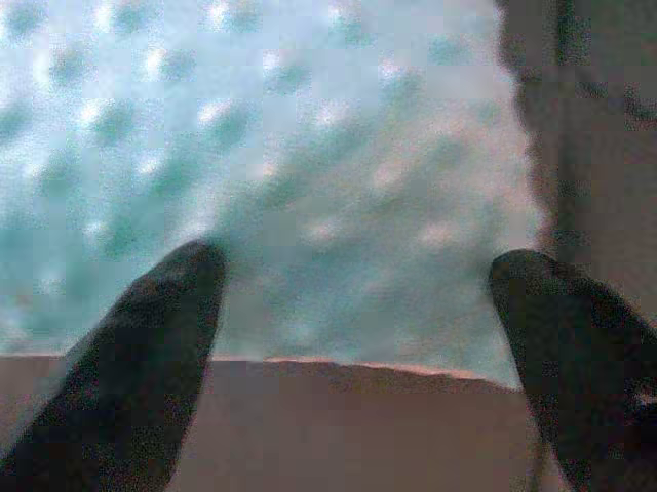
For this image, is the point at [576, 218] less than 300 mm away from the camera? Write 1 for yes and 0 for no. 1
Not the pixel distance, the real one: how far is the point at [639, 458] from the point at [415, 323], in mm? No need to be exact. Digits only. 53
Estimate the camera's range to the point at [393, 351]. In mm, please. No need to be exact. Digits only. 108
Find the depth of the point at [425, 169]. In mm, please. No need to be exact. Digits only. 95
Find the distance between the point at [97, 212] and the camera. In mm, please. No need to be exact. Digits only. 97
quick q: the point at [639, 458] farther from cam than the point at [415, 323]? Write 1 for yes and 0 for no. 0
